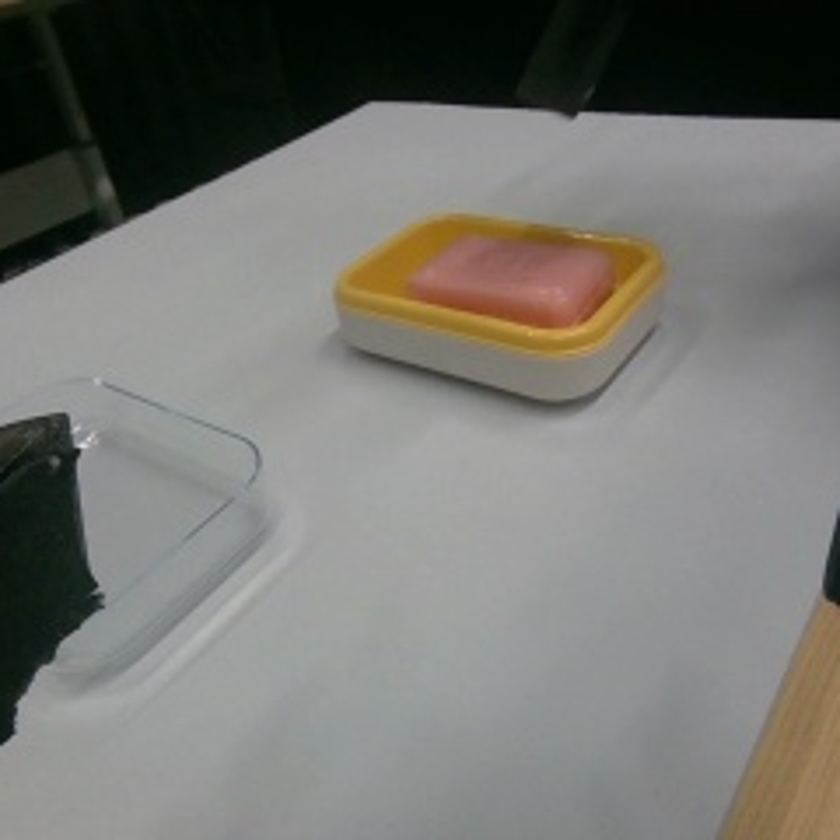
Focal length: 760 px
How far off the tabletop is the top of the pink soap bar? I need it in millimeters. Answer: It reaches 43 millimetres.
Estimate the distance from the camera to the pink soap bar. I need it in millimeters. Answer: Maybe 300 millimetres.
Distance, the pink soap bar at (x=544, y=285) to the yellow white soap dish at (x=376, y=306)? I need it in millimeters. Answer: Close to 71 millimetres.
